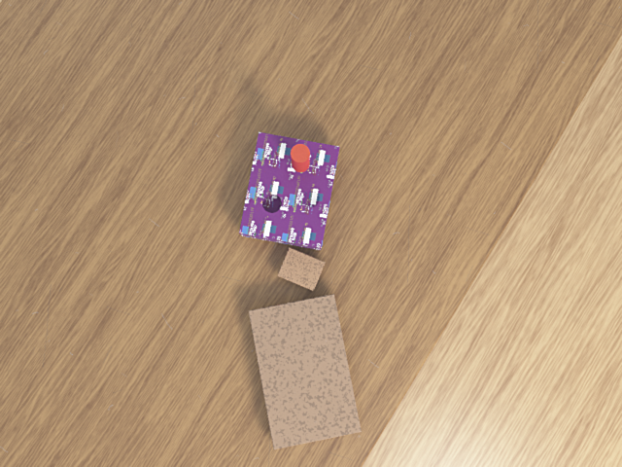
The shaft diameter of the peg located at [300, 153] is 2.2 centimeters.
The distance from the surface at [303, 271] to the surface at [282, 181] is 11.7 centimeters.
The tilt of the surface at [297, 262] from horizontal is 0 deg.
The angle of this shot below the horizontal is 84 deg.
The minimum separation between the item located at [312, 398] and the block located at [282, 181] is 5.9 centimeters.
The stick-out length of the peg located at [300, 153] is 5.4 centimeters.
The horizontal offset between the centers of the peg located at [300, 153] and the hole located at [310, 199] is 4.7 centimeters.
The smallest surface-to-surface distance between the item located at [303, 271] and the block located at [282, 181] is 0.5 centimeters.
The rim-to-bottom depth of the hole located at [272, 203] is 1.3 centimeters.
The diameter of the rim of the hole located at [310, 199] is 2.1 centimeters.
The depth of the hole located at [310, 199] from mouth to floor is 0.4 centimeters.
